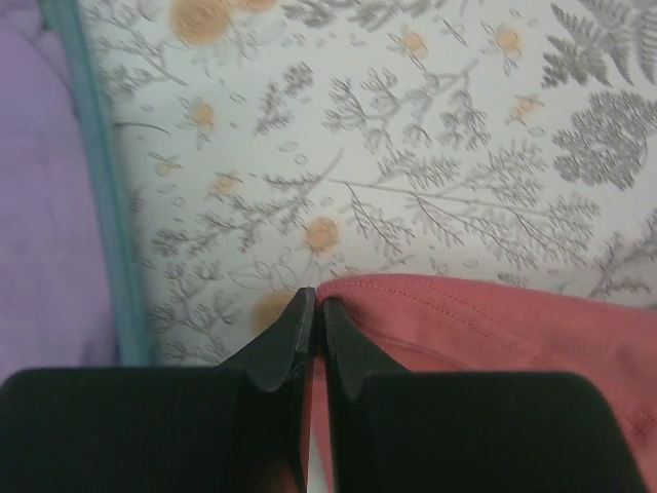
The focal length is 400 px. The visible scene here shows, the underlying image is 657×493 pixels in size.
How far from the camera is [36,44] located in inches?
8.70

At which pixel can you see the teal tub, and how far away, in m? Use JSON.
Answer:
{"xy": [103, 205], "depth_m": 0.191}

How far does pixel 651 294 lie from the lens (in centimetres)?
22.7

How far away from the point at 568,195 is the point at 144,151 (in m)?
0.257

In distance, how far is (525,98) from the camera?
0.789 ft

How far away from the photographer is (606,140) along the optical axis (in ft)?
0.774

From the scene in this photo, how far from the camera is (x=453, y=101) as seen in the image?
24.2cm

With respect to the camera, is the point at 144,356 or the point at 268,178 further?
the point at 268,178

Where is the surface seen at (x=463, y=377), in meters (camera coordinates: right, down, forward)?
(0.012, 0.010, 0.033)

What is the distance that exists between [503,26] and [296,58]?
129 millimetres

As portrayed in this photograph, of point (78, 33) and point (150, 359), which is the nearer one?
point (78, 33)

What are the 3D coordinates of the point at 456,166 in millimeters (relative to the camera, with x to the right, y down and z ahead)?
(81, -49, 239)

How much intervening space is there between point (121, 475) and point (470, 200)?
0.237m

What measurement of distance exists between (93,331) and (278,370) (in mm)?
166

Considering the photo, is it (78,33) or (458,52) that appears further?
(458,52)

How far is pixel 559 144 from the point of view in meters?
0.237

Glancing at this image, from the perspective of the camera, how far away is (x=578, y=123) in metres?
0.238

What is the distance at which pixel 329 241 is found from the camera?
0.239 meters
